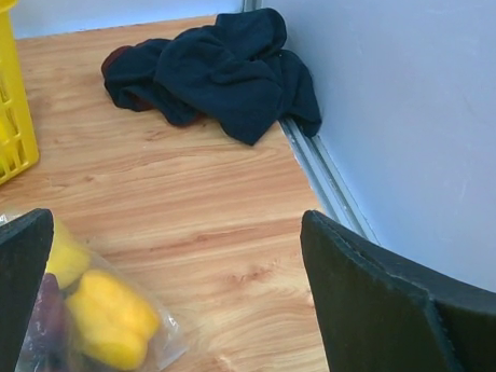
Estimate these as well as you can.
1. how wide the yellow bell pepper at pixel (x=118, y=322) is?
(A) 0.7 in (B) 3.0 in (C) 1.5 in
B
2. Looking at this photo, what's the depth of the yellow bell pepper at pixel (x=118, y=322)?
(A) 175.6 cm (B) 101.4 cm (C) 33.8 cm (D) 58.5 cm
C
